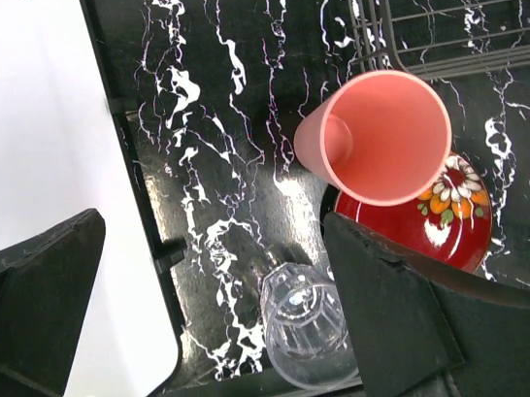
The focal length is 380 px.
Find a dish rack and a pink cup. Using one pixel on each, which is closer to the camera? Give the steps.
Dish rack: at (440, 2), depth ≈ 37.1 cm
Pink cup: at (378, 140), depth ≈ 31.5 cm
Compare the depths: 31.5 < 37.1
Closer to the camera: pink cup
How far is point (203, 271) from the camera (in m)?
0.371
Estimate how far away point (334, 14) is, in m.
0.366
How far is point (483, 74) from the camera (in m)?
0.376
